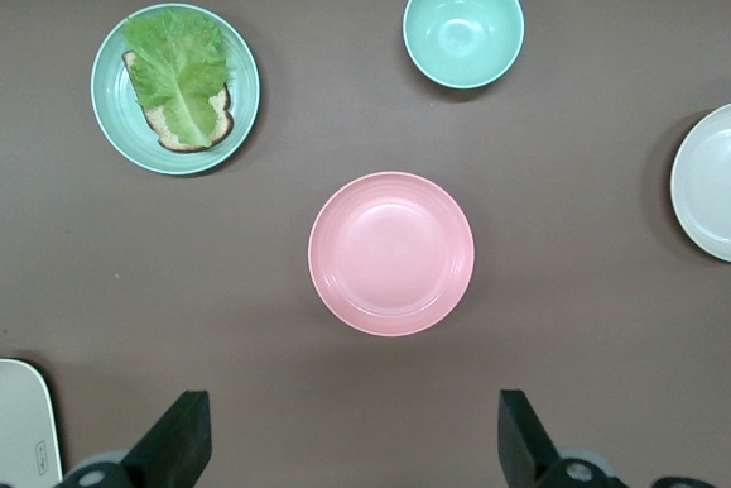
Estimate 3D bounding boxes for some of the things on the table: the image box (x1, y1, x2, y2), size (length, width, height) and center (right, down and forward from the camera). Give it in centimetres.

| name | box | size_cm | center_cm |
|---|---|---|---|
| mint green plate | [91, 4, 260, 176] | [20.1, 19.6, 1.8] | [-22.8, -18.6, 58.8] |
| pink plate | [308, 172, 475, 336] | [19.2, 19.0, 1.9] | [3.2, 1.2, 59.6] |

